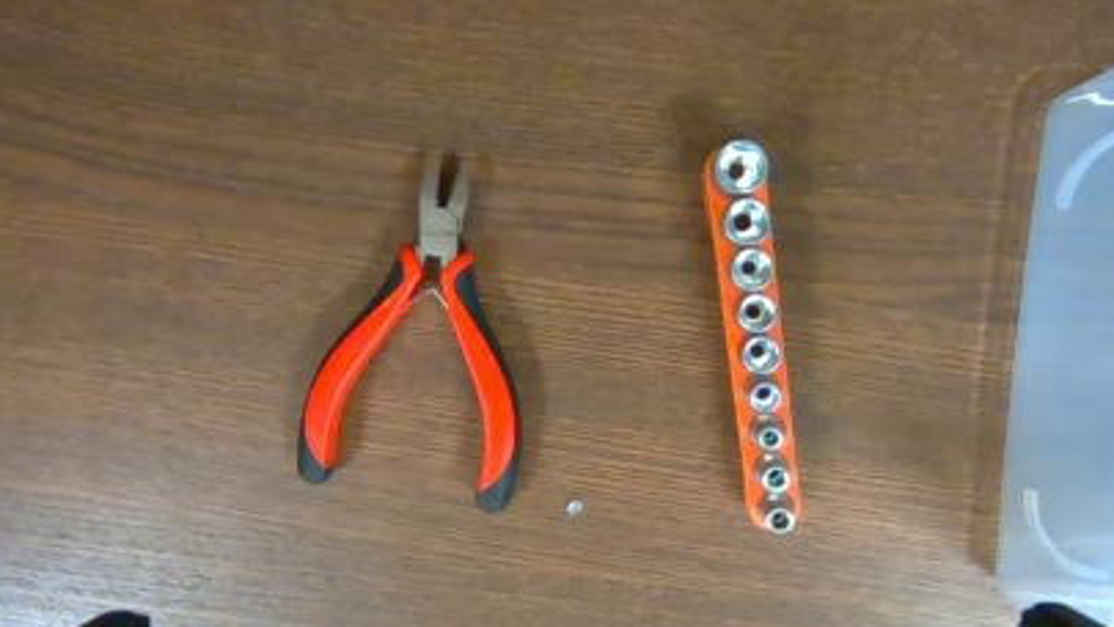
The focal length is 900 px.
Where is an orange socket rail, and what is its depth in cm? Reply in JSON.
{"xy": [738, 196], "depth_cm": 26.6}
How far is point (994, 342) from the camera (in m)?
0.29
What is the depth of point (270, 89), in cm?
28.6
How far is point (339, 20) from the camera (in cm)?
28.4
